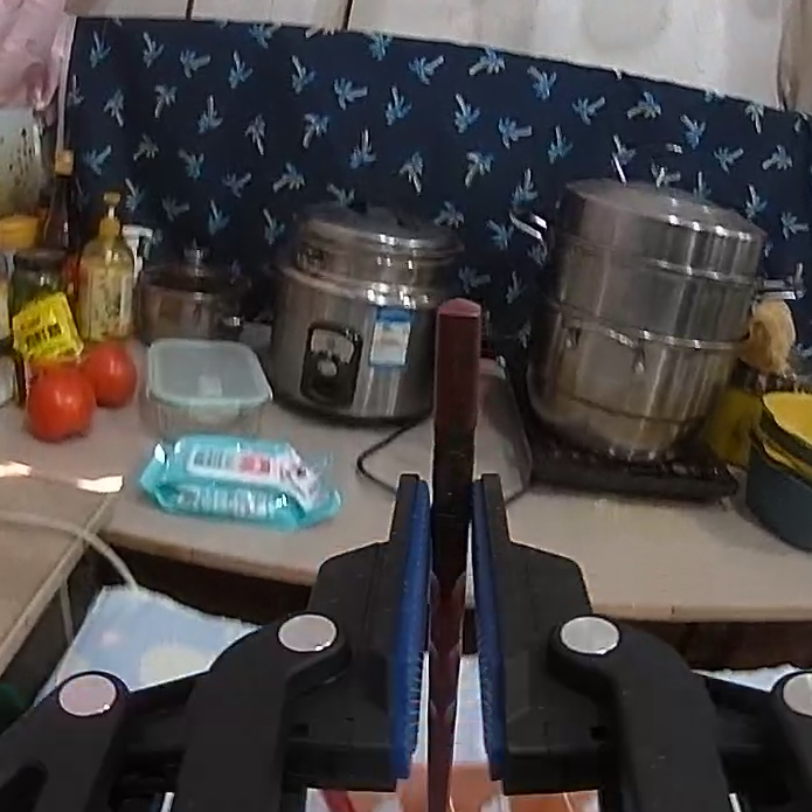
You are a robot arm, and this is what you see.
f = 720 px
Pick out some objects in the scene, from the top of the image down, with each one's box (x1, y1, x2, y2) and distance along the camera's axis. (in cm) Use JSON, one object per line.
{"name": "stainless steel steamer pot", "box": [516, 180, 764, 460], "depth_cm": 80.8}
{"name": "silver rice cooker", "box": [268, 204, 460, 422], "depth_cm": 88.3}
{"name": "clear plastic container", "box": [145, 339, 272, 438], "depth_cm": 80.4}
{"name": "red tomato", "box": [82, 341, 138, 408], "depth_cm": 82.8}
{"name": "red tomato", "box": [26, 363, 95, 442], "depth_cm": 72.7}
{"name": "blue wet wipes pack", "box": [138, 435, 342, 529], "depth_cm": 68.0}

